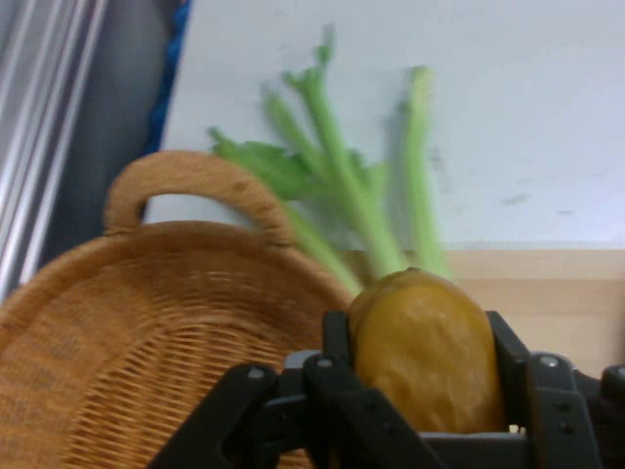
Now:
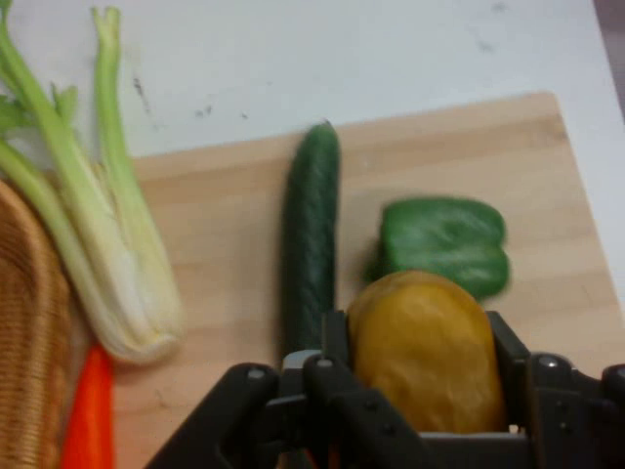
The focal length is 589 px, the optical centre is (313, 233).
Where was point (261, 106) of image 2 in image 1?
[585, 204]
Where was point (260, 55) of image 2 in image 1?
[586, 142]
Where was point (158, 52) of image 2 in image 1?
[462, 121]
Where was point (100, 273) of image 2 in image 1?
hidden
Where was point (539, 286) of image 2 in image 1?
out of view
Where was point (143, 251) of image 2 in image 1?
hidden
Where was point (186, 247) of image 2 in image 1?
hidden
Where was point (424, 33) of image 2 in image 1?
out of view
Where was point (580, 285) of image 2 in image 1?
out of view
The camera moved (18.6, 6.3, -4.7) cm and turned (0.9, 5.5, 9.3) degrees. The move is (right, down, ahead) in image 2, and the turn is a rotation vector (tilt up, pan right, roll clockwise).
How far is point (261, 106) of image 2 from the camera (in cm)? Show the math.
In image 1: (585, 204)
Lens distortion: small
With the camera's turn undone = (585, 204) rotated by (-0.9, -5.5, -9.3) degrees = (512, 177)
Disparity in x = 512 − 261 = 251 px
Pixels from centre = 512 − 313 = 199 px
Depth = (focal length × move right − pixels from centre × move ahead) ÷ disparity = (589 × 18.6 − 199 × (-4.7)) ÷ 251 = (10955.4 − (-935.3)) ÷ 251 = 11890.7 ÷ 251 = 47.4 cm
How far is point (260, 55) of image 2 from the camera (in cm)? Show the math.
In image 1: (586, 142)
Lens distortion: small
With the camera's turn undone = (586, 142) rotated by (-0.9, -5.5, -9.3) degrees = (503, 118)
Disparity in x = 503 − 260 = 243 px
Pixels from centre = 503 − 313 = 190 px
Depth = (focal length × move right − pixels from centre × move ahead) ÷ disparity = (589 × 18.6 − 190 × (-4.7)) ÷ 243 = (10955.4 − (-893)) ÷ 243 = 11848.4 ÷ 243 = 48.8 cm
